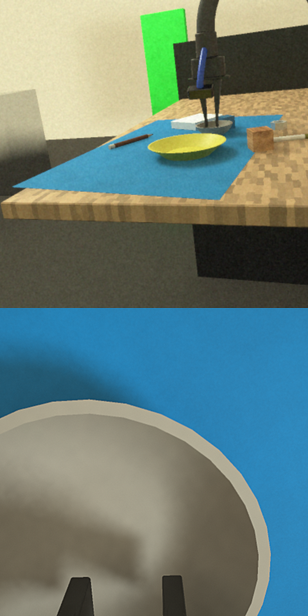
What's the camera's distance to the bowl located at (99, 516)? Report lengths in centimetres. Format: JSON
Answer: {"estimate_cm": 10.3}
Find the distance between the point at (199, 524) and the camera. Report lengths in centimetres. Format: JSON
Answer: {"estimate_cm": 10.0}
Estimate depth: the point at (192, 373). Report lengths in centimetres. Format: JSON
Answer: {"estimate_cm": 9.4}
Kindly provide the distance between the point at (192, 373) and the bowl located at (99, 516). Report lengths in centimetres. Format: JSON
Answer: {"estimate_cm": 5.1}
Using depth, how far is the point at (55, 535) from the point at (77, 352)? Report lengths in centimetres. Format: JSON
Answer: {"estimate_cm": 5.6}
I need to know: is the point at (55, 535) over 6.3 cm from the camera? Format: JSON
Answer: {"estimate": true}
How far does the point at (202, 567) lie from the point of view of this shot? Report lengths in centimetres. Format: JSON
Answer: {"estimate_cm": 10.3}
